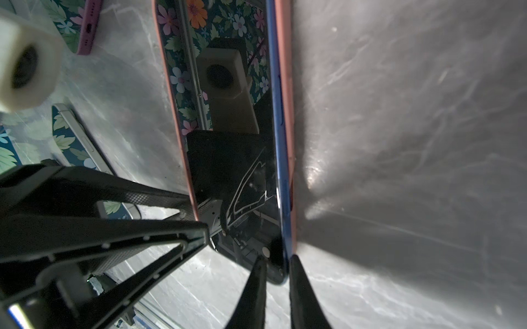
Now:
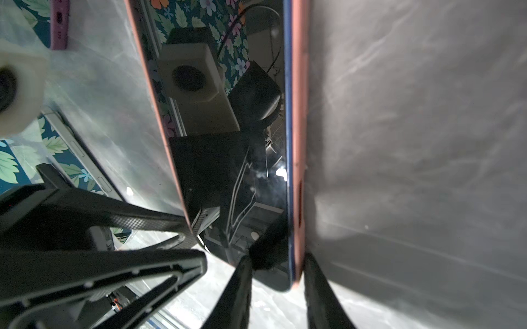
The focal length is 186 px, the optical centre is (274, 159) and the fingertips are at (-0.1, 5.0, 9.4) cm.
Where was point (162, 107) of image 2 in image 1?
[178, 106]
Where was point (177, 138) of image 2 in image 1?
[196, 131]
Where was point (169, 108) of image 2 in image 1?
[182, 111]
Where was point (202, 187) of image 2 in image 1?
[212, 179]
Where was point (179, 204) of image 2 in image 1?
[185, 188]
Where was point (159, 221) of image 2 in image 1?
[163, 197]
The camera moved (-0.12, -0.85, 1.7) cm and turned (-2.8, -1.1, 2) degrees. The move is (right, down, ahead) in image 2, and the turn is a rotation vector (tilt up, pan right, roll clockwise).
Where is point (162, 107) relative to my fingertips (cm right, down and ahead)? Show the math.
Same point in image 1: (178, 106)
Lens distortion: small
With the camera's turn undone = (178, 106) rotated by (2.8, 1.1, -2) degrees = (179, 100)
Shift in x = 179 - 162 = 17 px
Pixels from centre = 179 - 274 = -95 px
Depth = (focal length · move right - pixels from centre · move ahead) / shift = (186 · (-0.12) - (-95) · 1.7) / 17 = (-22.32 - (-161.5)) / 17 = 139.18 / 17 = 8.2 cm
Right of the camera = (x - centre x) · depth / focal length = (162 - 274) · 8.2 / 186 = -4.9 cm
Down from the camera = (y - centre y) · depth / focal length = (107 - 159) · 8.2 / 186 = -2.3 cm
Offset = (right, down, depth) - fingertips = (-4.9, -2.3, 8.2) - (-0.1, 5.0, 9.4) = (-4.8, -7.3, -1.2) cm
Is that point where the fingertips would close? no
